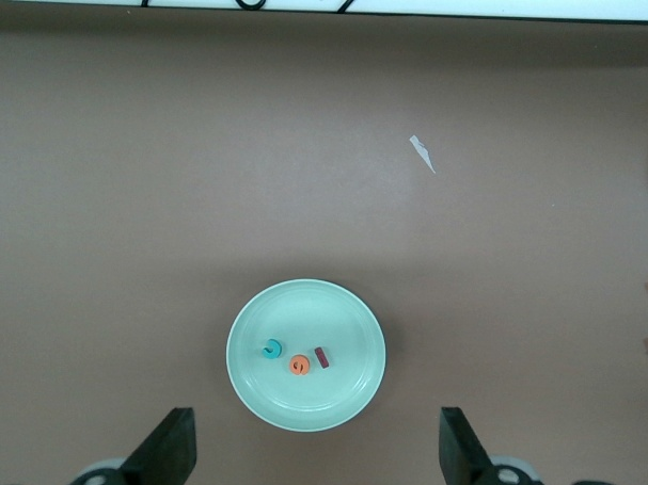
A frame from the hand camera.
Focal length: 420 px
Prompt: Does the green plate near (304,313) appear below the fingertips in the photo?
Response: no

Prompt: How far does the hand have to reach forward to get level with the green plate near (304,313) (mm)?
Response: 360 millimeters

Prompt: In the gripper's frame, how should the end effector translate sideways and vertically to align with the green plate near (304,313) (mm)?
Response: left by 41 millimeters / down by 37 millimeters

